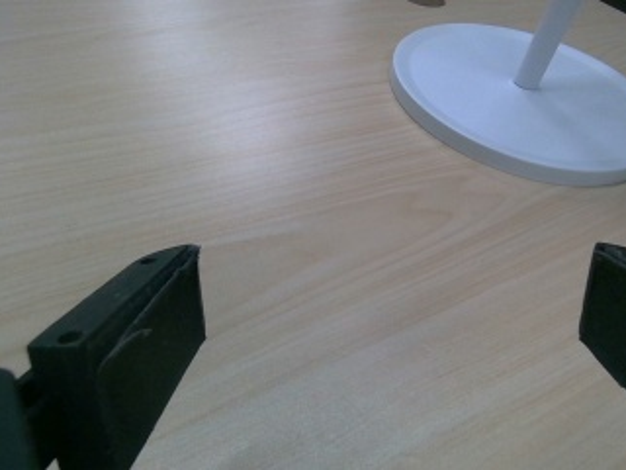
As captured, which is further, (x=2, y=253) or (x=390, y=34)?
(x=390, y=34)

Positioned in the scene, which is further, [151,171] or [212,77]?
[212,77]

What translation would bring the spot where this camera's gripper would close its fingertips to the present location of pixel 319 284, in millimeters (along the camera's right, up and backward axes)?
(-16, -15, -81)

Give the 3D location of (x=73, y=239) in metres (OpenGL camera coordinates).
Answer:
(-0.108, -0.002, -0.202)

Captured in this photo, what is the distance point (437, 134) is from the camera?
273 millimetres

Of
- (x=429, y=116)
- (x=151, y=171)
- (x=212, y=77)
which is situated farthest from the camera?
(x=212, y=77)

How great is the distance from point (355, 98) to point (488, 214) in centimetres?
12.8

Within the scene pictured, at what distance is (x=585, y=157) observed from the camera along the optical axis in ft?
0.842

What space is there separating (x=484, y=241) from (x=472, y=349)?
2.56 inches

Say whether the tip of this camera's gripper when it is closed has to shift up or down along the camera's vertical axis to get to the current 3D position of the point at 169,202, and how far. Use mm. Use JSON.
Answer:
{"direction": "up", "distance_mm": 24}

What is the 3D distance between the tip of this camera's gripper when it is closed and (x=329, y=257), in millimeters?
93

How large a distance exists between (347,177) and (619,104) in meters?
0.235

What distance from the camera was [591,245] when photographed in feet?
0.727

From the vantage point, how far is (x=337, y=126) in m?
0.276

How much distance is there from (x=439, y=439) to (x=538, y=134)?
21.2 centimetres

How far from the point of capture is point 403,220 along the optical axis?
22.4cm

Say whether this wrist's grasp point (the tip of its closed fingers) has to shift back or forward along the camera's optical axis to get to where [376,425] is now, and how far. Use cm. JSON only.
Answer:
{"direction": "forward", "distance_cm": 4.2}

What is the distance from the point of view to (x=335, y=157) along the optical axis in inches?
10.02

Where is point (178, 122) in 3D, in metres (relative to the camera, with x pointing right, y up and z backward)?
(-0.081, 0.069, -0.266)

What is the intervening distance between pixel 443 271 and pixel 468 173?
3.23 inches

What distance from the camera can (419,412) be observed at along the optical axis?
15.8cm

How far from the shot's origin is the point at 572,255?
216 millimetres

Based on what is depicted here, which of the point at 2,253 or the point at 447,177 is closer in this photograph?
the point at 2,253

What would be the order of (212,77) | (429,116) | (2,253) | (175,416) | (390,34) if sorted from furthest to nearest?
(390,34) > (212,77) > (429,116) > (2,253) > (175,416)

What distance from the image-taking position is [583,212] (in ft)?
0.783

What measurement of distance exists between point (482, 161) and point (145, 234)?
0.650ft

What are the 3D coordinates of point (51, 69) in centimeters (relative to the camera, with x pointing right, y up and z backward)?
(-17.1, 10.9, -29.4)
